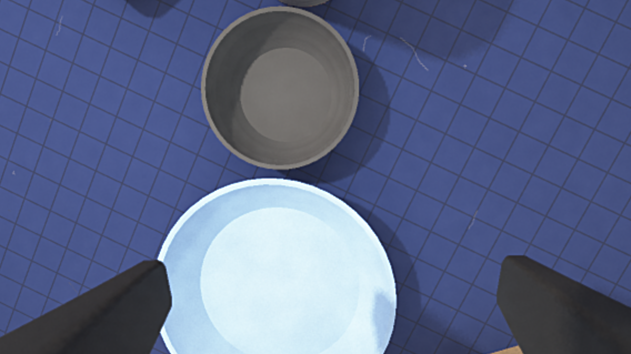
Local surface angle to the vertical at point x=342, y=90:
39 deg
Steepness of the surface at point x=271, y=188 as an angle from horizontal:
54 deg
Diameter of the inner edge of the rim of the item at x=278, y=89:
3.3 in
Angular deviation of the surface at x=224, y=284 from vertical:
90 deg
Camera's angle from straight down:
7 deg
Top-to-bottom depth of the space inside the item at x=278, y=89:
0.9 in
